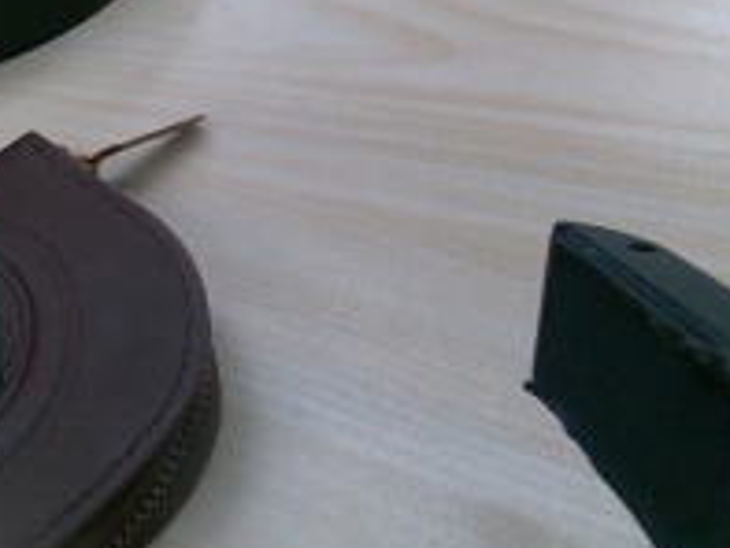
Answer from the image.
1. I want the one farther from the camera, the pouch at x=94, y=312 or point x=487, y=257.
Point x=487, y=257.
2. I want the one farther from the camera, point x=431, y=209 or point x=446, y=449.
Point x=431, y=209.
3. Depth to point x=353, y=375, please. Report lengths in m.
0.162 m.
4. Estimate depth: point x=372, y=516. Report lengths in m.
0.149 m.
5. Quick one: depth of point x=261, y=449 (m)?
0.155 m.
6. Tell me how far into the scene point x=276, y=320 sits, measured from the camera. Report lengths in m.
0.169 m.
